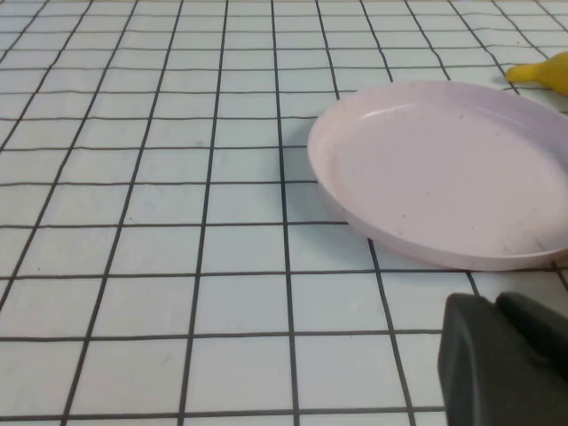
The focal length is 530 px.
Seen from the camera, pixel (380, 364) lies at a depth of 23.9 cm.
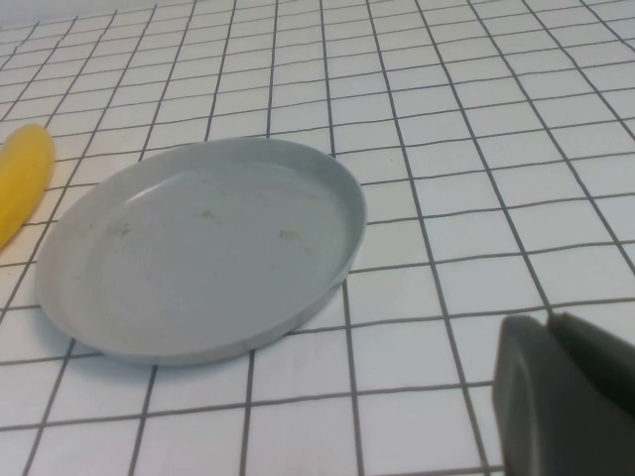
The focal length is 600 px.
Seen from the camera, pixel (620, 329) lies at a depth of 27.9 cm.
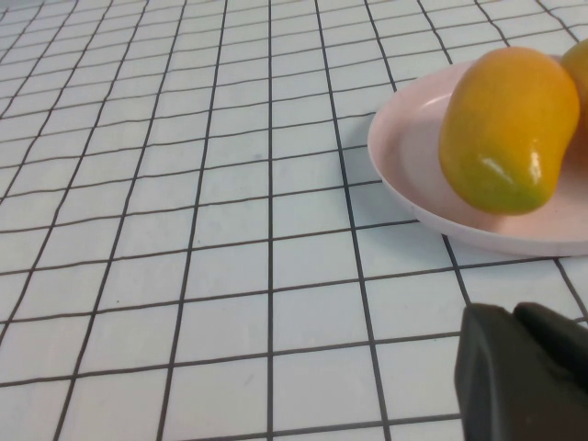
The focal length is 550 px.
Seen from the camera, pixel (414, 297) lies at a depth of 26.8 cm.
